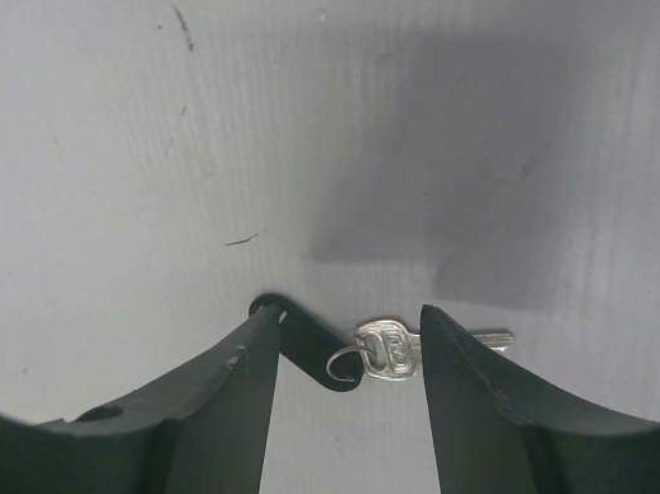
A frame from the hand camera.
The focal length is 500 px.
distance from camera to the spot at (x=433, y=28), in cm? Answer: Roughly 12.9 centimetres
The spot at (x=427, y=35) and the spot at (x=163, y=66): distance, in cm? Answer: Roughly 8.3 centimetres
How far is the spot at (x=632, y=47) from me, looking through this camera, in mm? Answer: Roughly 116 millimetres
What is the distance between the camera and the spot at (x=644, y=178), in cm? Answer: Roughly 12.7 centimetres
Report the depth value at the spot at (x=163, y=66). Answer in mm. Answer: Roughly 160 millimetres
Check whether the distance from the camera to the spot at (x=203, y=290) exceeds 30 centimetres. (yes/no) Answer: No
